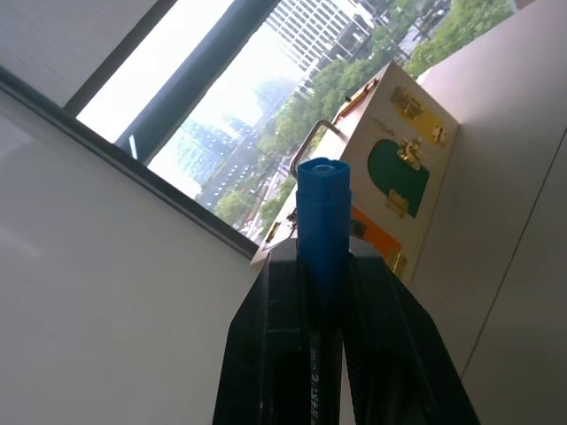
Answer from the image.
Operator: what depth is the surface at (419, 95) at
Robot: The surface at (419, 95) sits about 16.2in away.
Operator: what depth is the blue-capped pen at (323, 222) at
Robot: The blue-capped pen at (323, 222) sits about 3.0in away.
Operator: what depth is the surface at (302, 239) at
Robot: The surface at (302, 239) sits about 3.1in away.
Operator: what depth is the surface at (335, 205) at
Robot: The surface at (335, 205) sits about 2.9in away.
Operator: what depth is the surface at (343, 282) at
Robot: The surface at (343, 282) sits about 3.1in away.
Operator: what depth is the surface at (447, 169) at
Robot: The surface at (447, 169) sits about 15.6in away.
